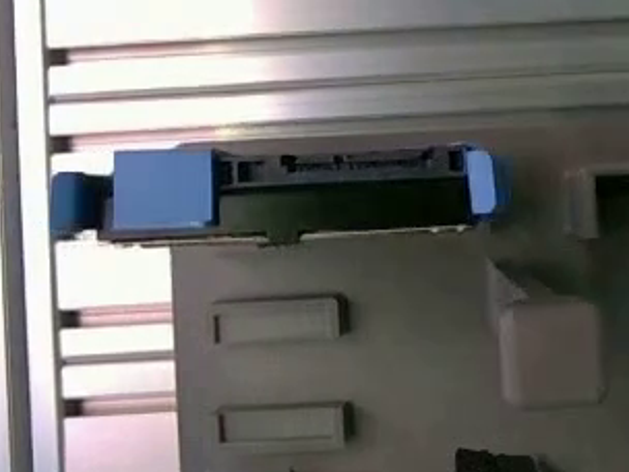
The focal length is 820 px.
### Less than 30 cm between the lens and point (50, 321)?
Nope.

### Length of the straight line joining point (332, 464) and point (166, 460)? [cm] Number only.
7.6

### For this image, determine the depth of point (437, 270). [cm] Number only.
36.5

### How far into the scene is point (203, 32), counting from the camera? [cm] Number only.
38.2

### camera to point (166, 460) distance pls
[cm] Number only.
39.3

